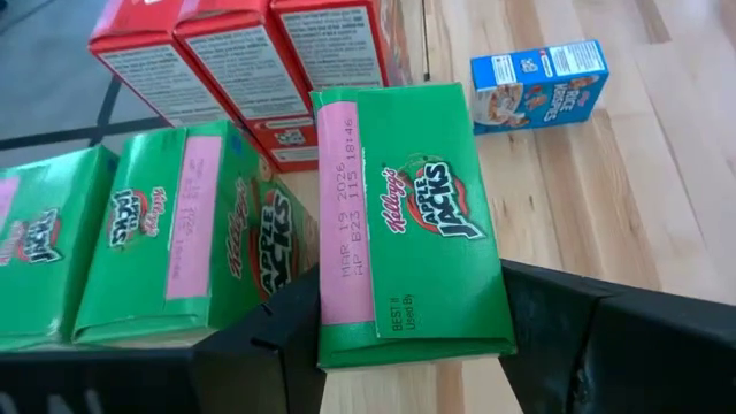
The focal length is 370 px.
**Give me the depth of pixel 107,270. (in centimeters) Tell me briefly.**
Looks like 11.2 cm.

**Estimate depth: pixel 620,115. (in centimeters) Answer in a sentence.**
It's roughly 39.5 cm from the lens.

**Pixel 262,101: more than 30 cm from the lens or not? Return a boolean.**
false

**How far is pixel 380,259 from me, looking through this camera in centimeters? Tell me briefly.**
Somewhere near 8.5 cm.

